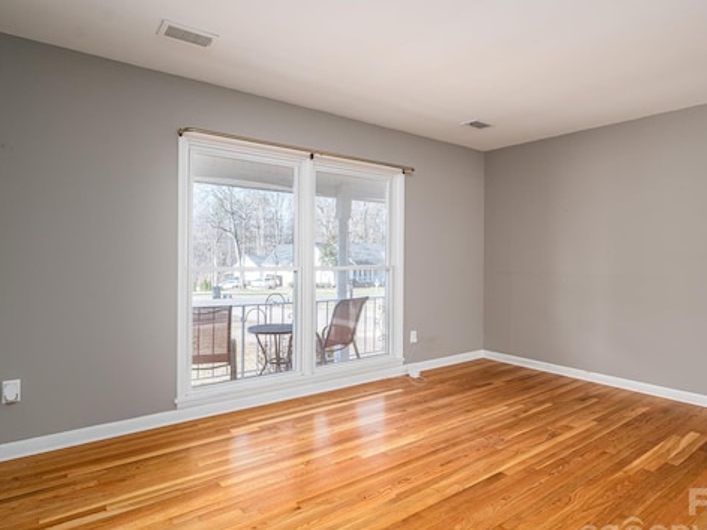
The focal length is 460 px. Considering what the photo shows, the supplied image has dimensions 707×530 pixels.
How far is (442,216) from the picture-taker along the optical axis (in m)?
5.07

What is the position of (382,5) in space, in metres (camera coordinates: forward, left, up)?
(2.35, -0.15, 1.35)

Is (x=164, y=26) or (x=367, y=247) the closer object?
(x=164, y=26)

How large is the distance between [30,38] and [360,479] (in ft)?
10.6

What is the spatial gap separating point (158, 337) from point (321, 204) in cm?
177

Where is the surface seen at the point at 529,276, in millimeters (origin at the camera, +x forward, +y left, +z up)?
(5071, -1973, -123)

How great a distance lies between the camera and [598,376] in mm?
4467

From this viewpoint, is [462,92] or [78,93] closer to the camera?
[78,93]

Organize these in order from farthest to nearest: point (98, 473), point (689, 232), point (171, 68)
point (689, 232)
point (171, 68)
point (98, 473)

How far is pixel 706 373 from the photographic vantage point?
376cm

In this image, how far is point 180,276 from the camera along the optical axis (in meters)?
3.36

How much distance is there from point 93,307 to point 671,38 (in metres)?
3.93

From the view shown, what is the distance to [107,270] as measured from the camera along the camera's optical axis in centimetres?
308

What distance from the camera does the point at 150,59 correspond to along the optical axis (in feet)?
9.99

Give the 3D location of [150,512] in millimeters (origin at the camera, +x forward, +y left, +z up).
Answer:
(2218, 964, -1178)

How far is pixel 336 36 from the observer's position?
2707 millimetres

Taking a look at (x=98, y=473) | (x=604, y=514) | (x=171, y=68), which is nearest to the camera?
(x=604, y=514)

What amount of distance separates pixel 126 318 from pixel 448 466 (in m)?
2.30

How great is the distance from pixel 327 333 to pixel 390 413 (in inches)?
40.5

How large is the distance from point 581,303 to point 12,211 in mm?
4783

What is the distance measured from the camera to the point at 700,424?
3336mm

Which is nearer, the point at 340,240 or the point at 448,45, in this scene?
the point at 448,45

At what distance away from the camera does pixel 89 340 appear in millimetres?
3009
